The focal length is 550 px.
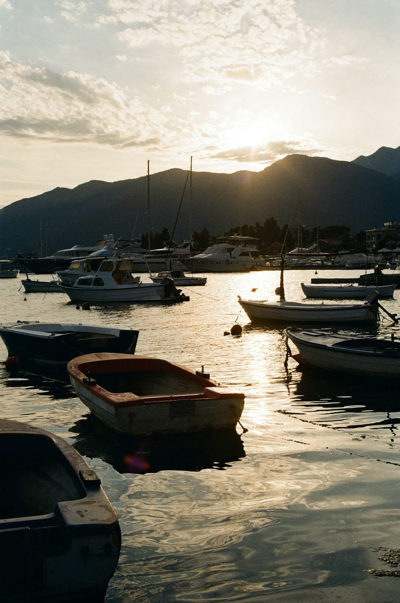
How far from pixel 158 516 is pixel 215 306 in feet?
110

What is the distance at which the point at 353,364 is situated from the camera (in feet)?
47.2

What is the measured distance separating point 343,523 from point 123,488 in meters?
2.94

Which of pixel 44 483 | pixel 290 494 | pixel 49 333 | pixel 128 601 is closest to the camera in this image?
pixel 128 601

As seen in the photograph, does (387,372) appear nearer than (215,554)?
No

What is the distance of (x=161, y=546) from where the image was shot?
5949 mm

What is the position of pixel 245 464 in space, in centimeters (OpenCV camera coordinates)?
(70, 251, 849)

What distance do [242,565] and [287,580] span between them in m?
0.50

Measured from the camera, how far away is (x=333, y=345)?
15.3 m

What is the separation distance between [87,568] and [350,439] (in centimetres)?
652

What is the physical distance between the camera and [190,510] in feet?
22.4

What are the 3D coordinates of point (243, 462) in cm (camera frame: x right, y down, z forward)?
(67, 251, 862)

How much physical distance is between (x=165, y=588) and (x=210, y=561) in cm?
62

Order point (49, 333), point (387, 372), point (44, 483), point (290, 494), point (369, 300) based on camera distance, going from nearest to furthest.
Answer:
point (44, 483) < point (290, 494) < point (387, 372) < point (49, 333) < point (369, 300)

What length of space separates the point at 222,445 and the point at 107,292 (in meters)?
31.9

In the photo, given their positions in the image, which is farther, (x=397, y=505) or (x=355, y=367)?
(x=355, y=367)

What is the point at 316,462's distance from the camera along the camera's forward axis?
8547 mm

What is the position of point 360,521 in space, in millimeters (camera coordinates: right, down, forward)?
(1868, 2563, 6434)

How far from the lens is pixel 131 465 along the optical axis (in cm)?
850

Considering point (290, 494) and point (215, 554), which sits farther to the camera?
point (290, 494)

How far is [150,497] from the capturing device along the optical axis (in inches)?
286

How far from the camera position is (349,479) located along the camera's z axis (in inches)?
307

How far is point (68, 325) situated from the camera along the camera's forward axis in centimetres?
1830
